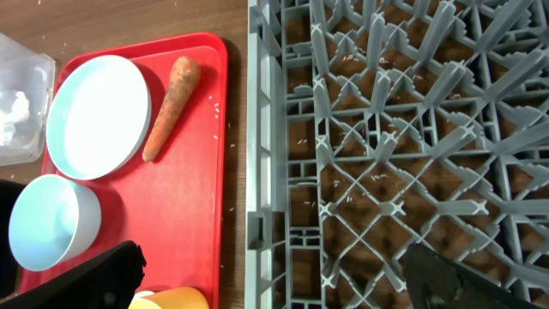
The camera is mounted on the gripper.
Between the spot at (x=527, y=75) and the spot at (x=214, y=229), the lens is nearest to the spot at (x=527, y=75).
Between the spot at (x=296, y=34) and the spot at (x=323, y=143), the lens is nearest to the spot at (x=323, y=143).
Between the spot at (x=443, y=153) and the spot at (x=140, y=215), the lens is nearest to the spot at (x=443, y=153).
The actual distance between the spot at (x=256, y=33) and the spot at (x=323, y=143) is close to 121 mm.
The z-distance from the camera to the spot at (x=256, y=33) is 255 mm.
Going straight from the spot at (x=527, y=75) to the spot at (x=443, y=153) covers 83 mm.
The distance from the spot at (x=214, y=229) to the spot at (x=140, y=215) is 110 mm.
